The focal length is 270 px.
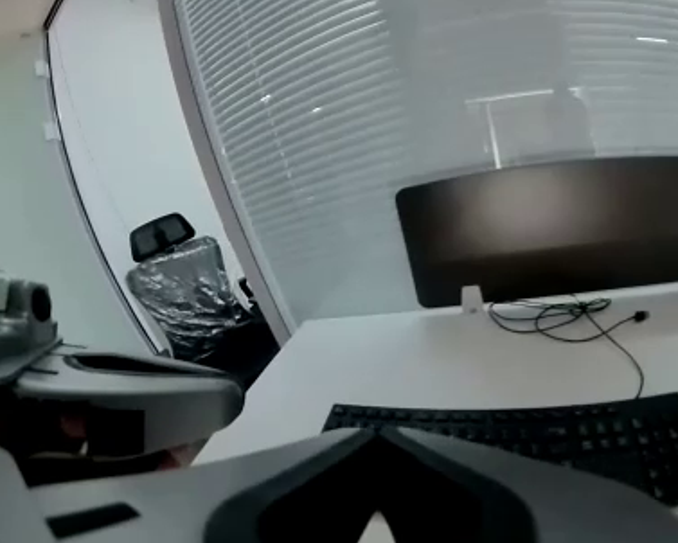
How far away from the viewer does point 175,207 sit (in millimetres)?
1761

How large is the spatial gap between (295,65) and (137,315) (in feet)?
4.26

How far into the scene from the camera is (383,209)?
0.52 meters

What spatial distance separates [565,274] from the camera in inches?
14.98

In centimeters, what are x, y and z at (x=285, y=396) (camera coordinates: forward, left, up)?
(43.4, 9.6, -21.1)

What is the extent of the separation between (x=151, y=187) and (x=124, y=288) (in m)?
0.77

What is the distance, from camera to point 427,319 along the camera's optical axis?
51.2 cm

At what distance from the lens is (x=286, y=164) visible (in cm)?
56.7

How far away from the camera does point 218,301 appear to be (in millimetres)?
1412

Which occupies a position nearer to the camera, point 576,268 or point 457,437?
point 457,437

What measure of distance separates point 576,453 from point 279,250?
657 mm

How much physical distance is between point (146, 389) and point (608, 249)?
59.1cm

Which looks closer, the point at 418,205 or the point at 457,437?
the point at 457,437

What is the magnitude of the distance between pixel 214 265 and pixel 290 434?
4.225 feet

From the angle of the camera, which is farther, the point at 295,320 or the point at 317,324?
the point at 295,320

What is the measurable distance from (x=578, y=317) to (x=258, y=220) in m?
0.70

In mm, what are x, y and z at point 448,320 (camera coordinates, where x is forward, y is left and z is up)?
(480, -207, -93)

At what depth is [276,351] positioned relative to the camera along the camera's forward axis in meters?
1.23

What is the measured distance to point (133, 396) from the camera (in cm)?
8.7

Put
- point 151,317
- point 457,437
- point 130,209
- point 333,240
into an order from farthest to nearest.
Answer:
point 130,209
point 151,317
point 333,240
point 457,437

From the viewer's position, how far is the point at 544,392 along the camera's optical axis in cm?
26.3

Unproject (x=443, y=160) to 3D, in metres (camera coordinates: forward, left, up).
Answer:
(0.441, -0.179, 0.198)

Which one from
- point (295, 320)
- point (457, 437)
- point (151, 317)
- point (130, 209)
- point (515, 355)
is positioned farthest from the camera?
point (130, 209)
